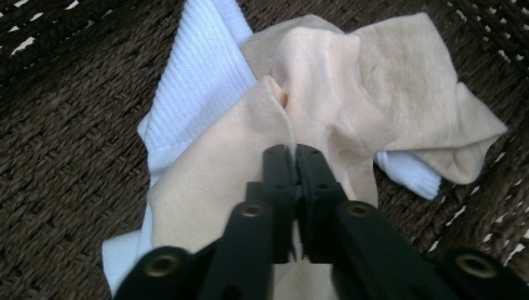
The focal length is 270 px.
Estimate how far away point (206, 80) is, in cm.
14.3
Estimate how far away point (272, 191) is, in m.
0.08
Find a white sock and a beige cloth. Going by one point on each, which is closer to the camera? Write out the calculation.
White sock: at (404, 168), depth ≈ 16.9 cm
Beige cloth: at (310, 105), depth ≈ 12.2 cm
Comparison: 12.2 < 16.9
Answer: beige cloth
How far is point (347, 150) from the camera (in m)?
0.14
